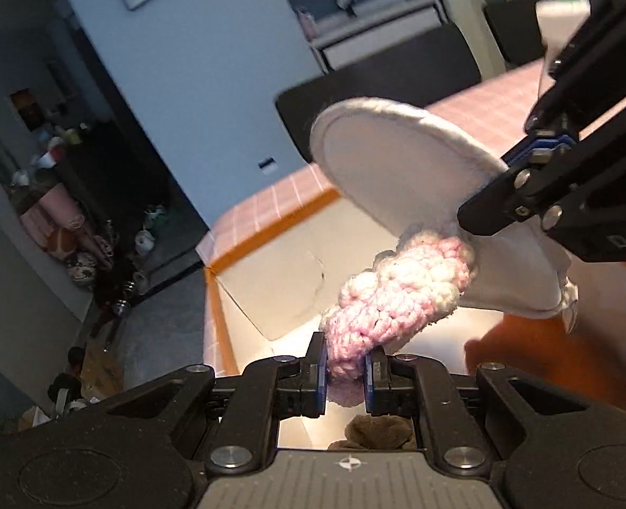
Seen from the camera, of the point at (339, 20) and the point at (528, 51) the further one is the point at (339, 20).
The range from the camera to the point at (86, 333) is 86.3in.
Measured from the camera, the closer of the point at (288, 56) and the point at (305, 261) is the point at (305, 261).
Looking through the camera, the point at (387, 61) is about 27.2in away.
